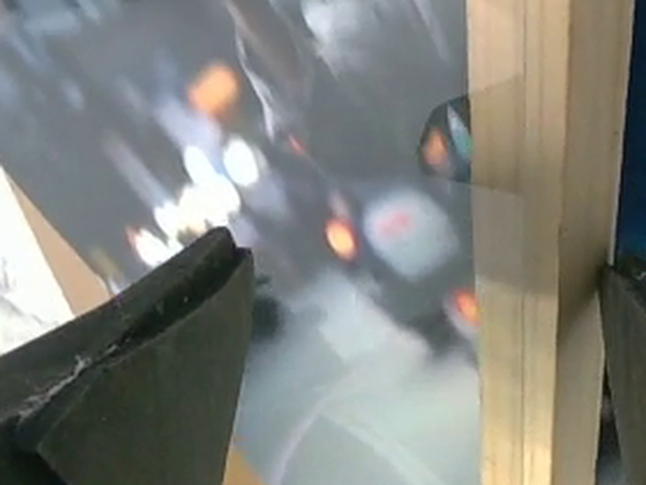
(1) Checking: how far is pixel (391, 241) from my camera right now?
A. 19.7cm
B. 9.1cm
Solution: A. 19.7cm
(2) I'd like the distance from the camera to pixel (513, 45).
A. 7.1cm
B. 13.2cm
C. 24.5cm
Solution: B. 13.2cm
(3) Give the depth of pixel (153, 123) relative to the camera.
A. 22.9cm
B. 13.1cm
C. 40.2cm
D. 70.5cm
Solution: A. 22.9cm
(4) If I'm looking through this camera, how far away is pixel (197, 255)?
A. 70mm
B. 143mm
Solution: B. 143mm
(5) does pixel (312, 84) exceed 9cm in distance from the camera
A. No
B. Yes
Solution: B. Yes
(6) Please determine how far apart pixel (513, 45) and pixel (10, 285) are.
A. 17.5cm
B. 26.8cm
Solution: B. 26.8cm
